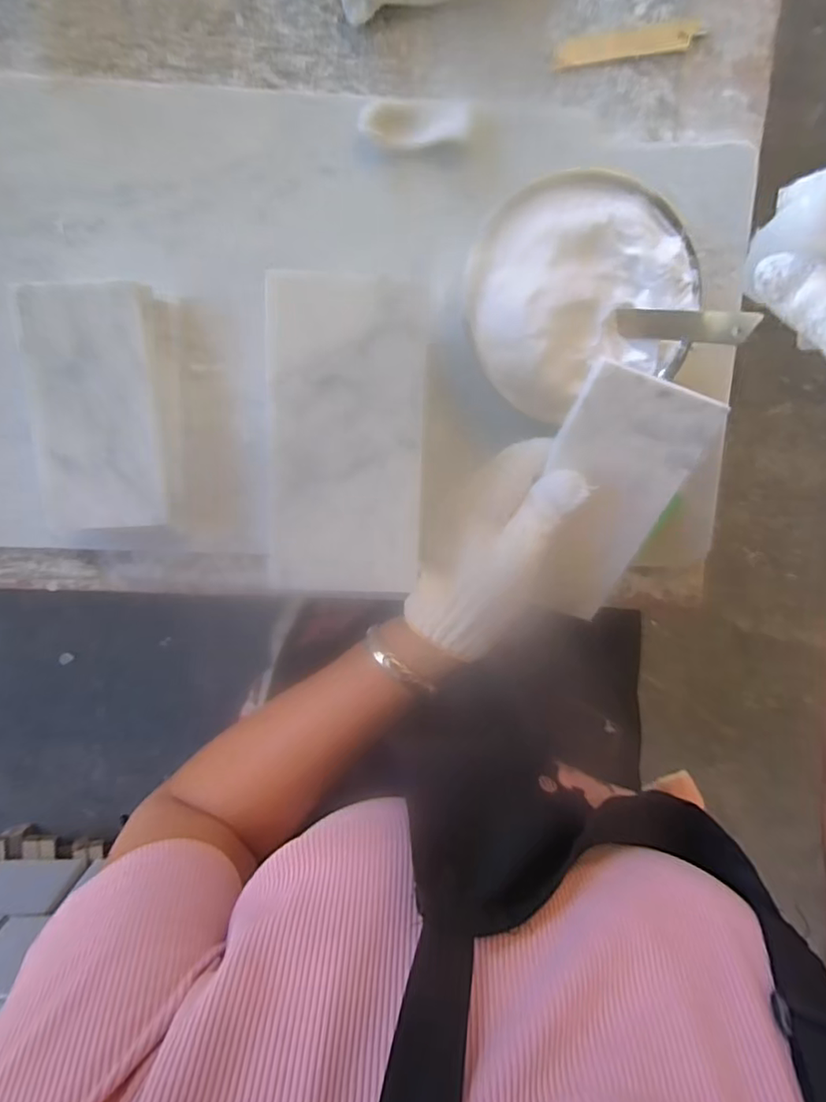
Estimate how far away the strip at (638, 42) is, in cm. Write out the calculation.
Edge pixels: (553, 56), (705, 33)
Real span: about 10.0 cm
Span in pixels = sqrt((705 - 553)^2 + (56 - 33)^2) = 154 px
Focal length: about 580 px
Depth = focal length * real span / span in pixels = 580 * 10.0 / 154 = 37.7 cm
